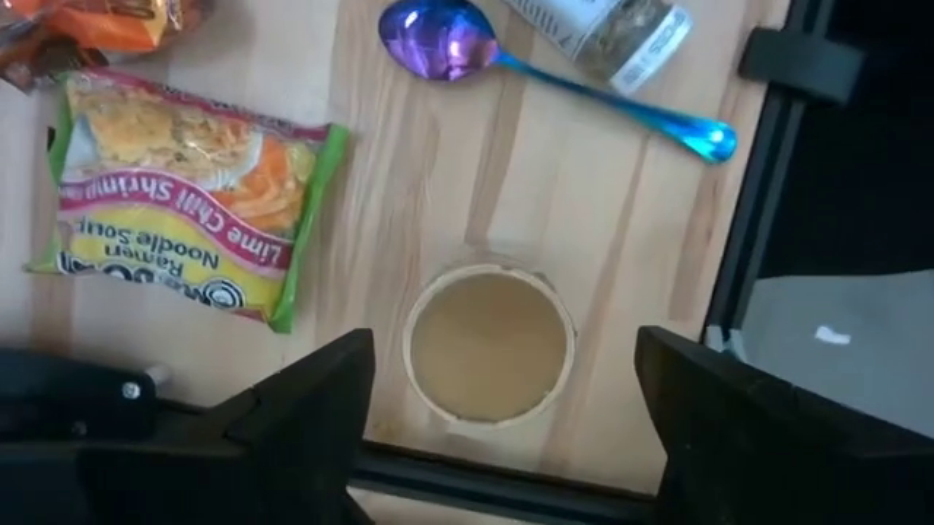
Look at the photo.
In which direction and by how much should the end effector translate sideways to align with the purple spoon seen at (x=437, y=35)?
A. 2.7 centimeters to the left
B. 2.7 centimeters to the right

A

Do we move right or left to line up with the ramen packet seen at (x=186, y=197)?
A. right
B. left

B

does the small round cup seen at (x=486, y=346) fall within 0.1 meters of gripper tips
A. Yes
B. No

A

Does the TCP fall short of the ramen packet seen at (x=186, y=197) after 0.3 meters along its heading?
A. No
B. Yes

A

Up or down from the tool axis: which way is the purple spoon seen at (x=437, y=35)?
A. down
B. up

B

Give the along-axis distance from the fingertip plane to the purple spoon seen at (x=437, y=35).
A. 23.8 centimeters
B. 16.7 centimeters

B

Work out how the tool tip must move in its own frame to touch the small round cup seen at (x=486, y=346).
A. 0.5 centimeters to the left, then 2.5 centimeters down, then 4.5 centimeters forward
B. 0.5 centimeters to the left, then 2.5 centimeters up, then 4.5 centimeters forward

A

